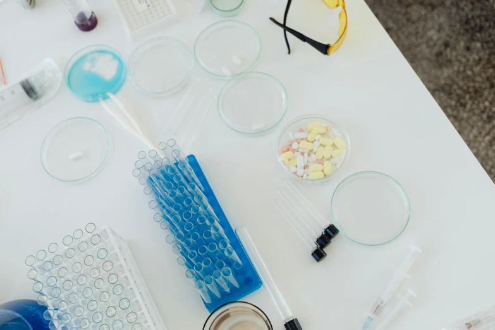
[request] What is the longest measurement of the plastic vial with black cap at 301,227? No need to be exact. Tell me briefly.
[reply] Looks like 4 inches.
[request] 1.8 inches wide hole, the petri dish with blue liquid at 95,73 pass or not
Yes or no?
[reply] No.
[request] Ignore everything else; how wide is the glass petri dish at 370,208? No need to be exact. Tell me briefly.
[reply] Looks like 4 inches.
